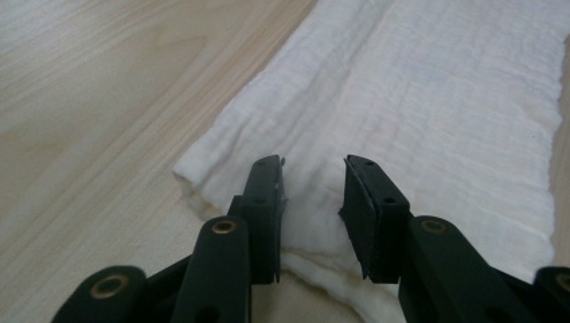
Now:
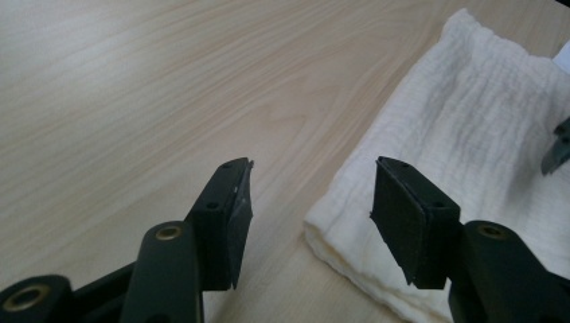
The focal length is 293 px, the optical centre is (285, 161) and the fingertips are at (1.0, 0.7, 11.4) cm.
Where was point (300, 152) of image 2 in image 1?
[196, 80]
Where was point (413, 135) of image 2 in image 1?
[337, 50]
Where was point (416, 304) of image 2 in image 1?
[326, 265]
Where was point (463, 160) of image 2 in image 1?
[403, 78]
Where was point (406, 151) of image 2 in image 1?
[326, 71]
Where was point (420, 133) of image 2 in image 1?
[346, 49]
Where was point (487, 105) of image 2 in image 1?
[438, 11]
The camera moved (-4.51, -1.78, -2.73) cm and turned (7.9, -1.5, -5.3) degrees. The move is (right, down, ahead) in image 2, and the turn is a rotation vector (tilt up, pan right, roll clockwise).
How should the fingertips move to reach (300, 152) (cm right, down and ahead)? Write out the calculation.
In image 1: (196, 80)
Lens distortion: small
Corrected for the turn = (196, 80) rotated by (-7.9, 1.5, 5.3) degrees = (213, 115)
Shift in x = 213 - 300 = -87 px
Pixels from centre = 213 - 285 = -72 px
Depth = (focal length * move right - pixels from centre * move ahead) / shift = (293 * (-4.51) - (-72) * (-2.73)) / (-87) = (-1321.43 - 196.56) / (-87) = -1517.99 / (-87) = 17.4 cm
Right of the camera = (x - centre x) * depth / focal length = (300 - 285) * 17.4 / 293 = 0.9 cm
Down from the camera = (y - centre y) * depth / focal length = (152 - 161) * 17.4 / 293 = -0.5 cm
Offset = (right, down, depth) - fingertips = (0.9, -0.5, 17.4) - (1.0, 0.7, 11.4) = (-0.1, -1.2, 6.0) cm
Between the fingers? no
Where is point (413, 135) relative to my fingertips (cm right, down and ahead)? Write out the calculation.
In image 1: (337, 50)
Lens distortion: small
Corrected for the turn = (337, 50) rotated by (-7.9, 1.5, 5.3) degrees = (351, 99)
Shift in x = 351 - 413 = -62 px
Pixels from centre = 351 - 285 = 66 px
Depth = (focal length * move right - pixels from centre * move ahead) / shift = (293 * (-4.51) - 66 * (-2.73)) / (-62) = (-1321.43 - (-180.18)) / (-62) = -1141.25 / (-62) = 18.4 cm
Right of the camera = (x - centre x) * depth / focal length = (413 - 285) * 18.4 / 293 = 8.0 cm
Down from the camera = (y - centre y) * depth / focal length = (135 - 161) * 18.4 / 293 = -1.6 cm
Offset = (right, down, depth) - fingertips = (8.0, -1.6, 18.4) - (1.0, 0.7, 11.4) = (7.0, -2.3, 7.0) cm
Between the fingers? no
